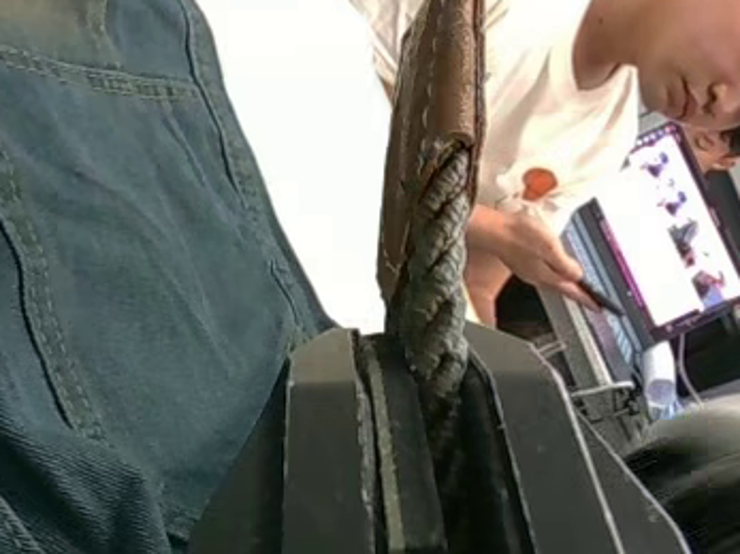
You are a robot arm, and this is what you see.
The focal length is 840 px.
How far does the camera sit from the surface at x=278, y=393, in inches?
About 3.0 inches.
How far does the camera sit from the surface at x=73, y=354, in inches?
Estimated at 10.0 inches.
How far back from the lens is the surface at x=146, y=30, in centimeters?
I'd say 37.9 centimeters.
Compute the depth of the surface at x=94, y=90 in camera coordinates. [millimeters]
The depth is 326 millimeters.
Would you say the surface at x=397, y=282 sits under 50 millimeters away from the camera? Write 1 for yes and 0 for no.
0
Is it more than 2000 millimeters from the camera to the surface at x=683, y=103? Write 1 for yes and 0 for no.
0
